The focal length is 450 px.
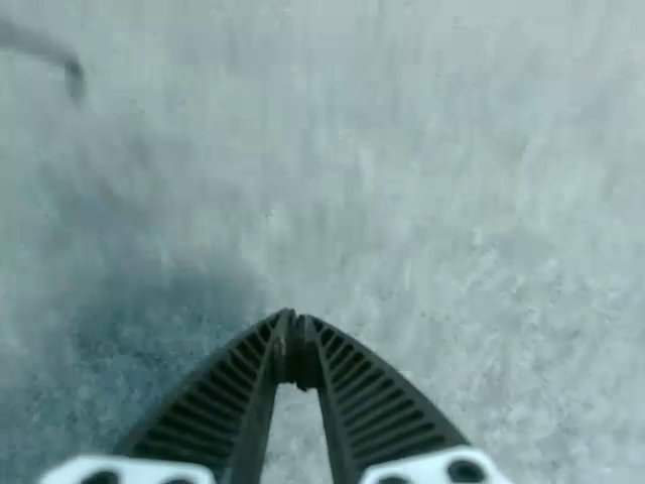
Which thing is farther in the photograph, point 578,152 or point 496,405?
point 578,152

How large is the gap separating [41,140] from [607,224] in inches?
10.72

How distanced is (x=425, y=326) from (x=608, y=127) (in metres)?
0.167

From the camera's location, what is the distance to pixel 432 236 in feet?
0.691

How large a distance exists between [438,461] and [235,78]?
215 mm

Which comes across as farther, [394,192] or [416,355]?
[394,192]

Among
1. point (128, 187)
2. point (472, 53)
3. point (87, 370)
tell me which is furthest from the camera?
point (472, 53)

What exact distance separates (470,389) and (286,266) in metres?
0.089

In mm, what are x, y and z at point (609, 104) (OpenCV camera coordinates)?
(160, -80, 266)

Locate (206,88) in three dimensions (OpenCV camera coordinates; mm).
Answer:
(-65, -79, 233)

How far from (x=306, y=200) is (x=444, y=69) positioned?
12.3 cm

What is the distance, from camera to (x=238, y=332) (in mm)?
180

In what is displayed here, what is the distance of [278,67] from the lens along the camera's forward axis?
24.7cm

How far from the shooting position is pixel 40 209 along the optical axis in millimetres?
193

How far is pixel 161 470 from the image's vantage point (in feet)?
0.235

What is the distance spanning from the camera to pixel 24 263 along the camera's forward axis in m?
0.183

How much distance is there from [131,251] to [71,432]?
0.229ft

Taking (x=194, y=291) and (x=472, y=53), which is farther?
(x=472, y=53)

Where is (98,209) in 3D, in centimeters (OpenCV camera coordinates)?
(-10.1, -1.4, 19.6)

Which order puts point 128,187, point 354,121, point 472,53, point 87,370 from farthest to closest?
1. point 472,53
2. point 354,121
3. point 128,187
4. point 87,370

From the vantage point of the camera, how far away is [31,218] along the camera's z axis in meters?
0.191

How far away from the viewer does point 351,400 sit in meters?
0.095

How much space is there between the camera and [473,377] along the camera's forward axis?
0.600 ft
